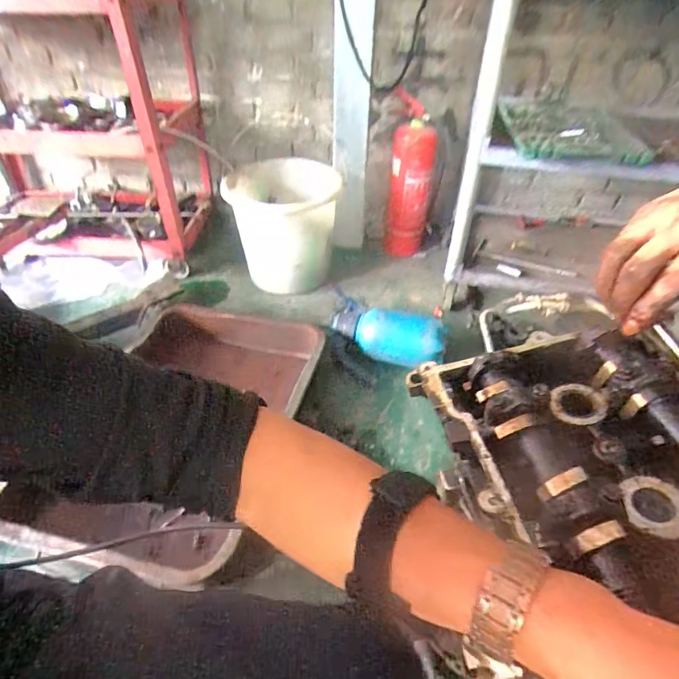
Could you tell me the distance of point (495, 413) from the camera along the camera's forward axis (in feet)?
1.124

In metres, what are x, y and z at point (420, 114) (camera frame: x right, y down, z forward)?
(0.232, -0.642, 1.302)

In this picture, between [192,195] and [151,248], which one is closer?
[151,248]

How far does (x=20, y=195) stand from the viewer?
1452 mm

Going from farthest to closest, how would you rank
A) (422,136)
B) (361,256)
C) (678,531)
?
1. (361,256)
2. (422,136)
3. (678,531)

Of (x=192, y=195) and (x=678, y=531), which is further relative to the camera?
(x=192, y=195)

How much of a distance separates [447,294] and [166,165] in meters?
0.867

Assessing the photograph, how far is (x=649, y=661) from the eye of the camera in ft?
0.551

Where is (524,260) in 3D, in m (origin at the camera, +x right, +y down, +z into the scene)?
(0.523, -0.223, 1.289)

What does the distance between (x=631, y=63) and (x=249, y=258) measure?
1.286m

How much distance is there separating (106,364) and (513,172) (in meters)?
1.444

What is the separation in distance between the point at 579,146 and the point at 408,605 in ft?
3.627

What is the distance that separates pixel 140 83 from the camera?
1.013m

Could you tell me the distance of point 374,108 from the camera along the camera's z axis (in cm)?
133.2

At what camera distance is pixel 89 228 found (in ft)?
4.311

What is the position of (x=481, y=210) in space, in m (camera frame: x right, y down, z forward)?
(0.489, -0.445, 1.575)

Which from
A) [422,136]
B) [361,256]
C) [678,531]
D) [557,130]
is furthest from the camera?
[361,256]

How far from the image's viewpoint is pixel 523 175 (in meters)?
1.533

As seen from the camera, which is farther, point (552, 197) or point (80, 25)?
point (552, 197)

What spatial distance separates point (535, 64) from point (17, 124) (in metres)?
1.425

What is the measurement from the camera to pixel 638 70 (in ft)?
4.563

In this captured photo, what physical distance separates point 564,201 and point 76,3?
4.633 feet

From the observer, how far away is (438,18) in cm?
128.9
